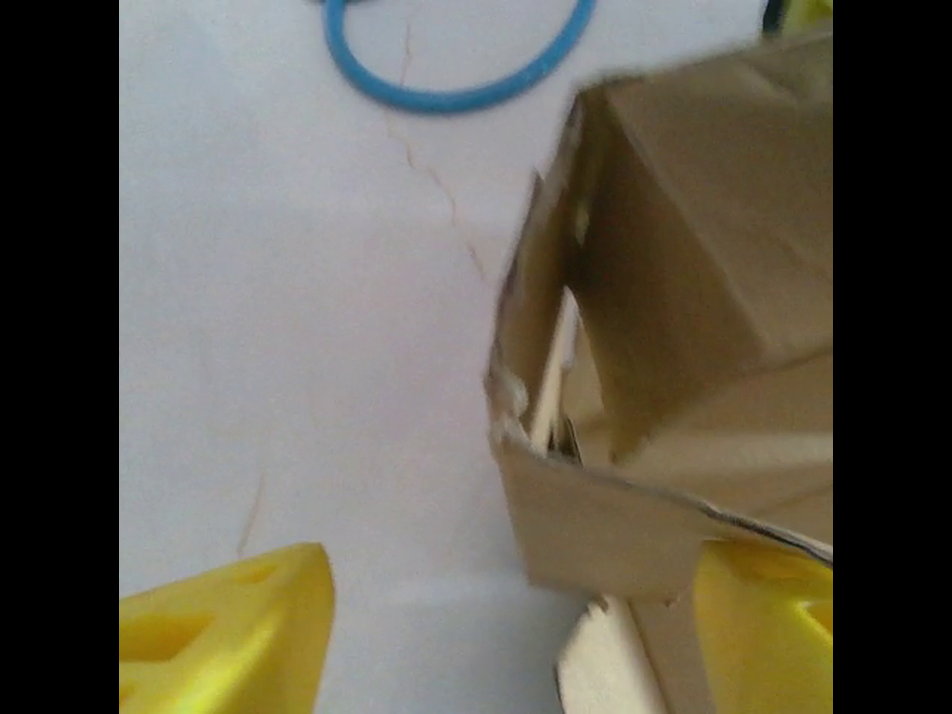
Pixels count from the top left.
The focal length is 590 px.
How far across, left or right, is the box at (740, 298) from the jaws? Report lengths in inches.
1.2 inches right
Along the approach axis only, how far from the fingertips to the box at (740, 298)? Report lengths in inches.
approximately 0.3 inches
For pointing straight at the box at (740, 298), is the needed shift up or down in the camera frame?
up
